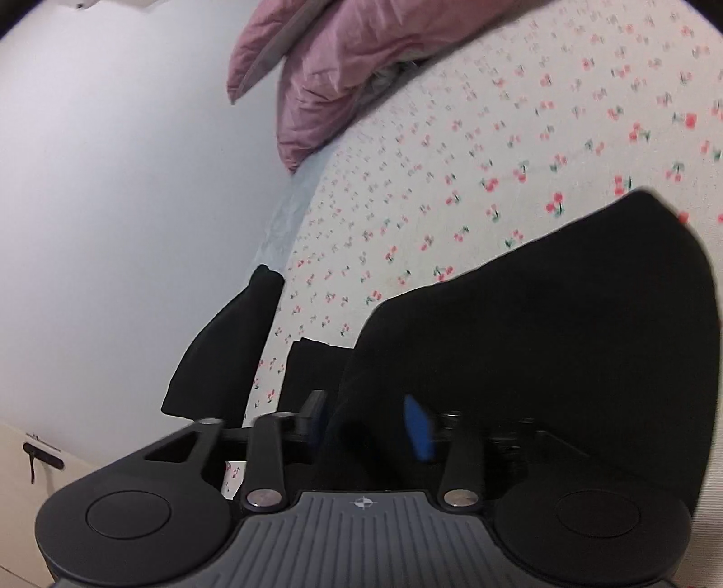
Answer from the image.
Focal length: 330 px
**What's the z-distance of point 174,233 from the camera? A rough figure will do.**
approx. 45 in

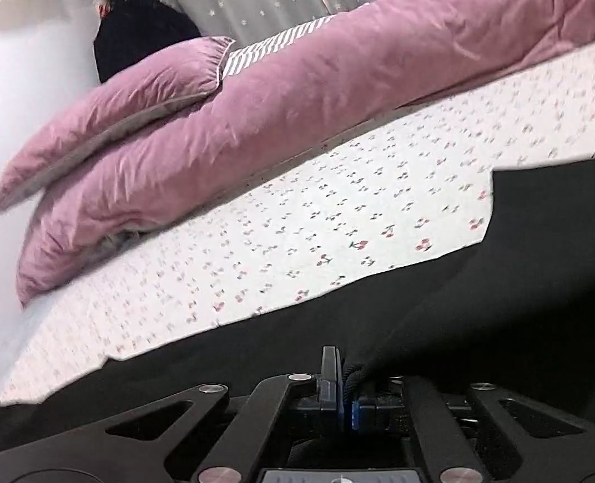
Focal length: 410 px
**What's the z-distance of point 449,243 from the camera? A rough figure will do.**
approx. 12 in

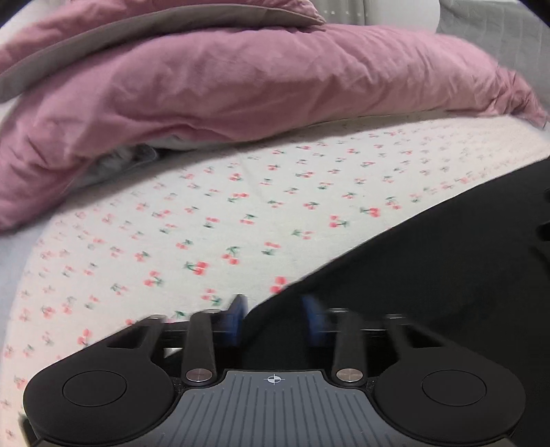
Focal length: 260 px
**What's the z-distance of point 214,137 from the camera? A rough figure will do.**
approx. 13 in

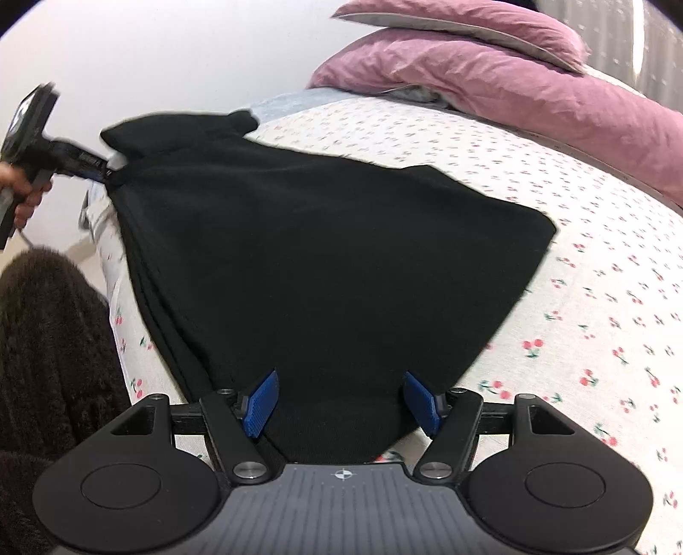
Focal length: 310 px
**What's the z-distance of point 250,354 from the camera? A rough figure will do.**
approx. 7 in

